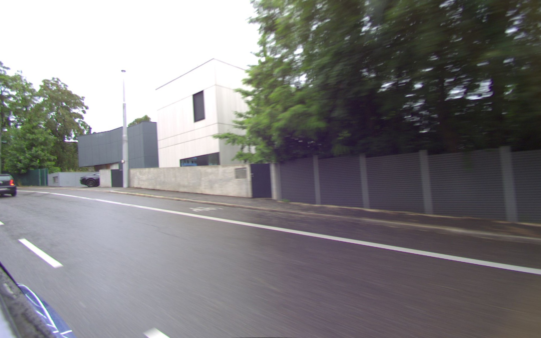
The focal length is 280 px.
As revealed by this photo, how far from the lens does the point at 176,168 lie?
648 inches

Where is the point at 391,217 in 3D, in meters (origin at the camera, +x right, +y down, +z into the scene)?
(3.37, 1.28, 7.56)

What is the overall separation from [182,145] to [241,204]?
9589 millimetres

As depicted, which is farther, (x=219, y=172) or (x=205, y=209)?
(x=219, y=172)

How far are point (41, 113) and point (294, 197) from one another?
3575 centimetres

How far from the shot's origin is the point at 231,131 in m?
17.4

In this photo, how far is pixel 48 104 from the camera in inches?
1627

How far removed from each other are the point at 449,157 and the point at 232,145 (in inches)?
471

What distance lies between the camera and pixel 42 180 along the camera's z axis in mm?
29913

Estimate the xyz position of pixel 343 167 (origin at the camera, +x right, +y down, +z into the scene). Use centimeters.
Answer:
(264, -1, 969)

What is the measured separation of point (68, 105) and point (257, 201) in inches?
1642

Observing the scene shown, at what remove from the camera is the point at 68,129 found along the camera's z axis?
36.4 m

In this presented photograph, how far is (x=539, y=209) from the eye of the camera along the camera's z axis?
21.4 feet

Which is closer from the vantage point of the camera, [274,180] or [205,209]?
[205,209]

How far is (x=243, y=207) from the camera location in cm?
1058

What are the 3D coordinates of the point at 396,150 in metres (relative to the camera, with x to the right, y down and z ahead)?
(4.19, -0.55, 9.08)

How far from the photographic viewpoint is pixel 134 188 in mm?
19922

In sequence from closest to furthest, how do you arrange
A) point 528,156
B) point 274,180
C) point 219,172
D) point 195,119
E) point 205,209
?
point 528,156, point 205,209, point 274,180, point 219,172, point 195,119

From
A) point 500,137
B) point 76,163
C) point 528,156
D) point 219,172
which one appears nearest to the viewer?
point 528,156

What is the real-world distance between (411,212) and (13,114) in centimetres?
4328

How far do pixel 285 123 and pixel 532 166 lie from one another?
20.6ft

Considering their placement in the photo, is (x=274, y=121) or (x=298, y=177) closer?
(x=274, y=121)

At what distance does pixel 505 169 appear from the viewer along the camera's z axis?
6.93 meters
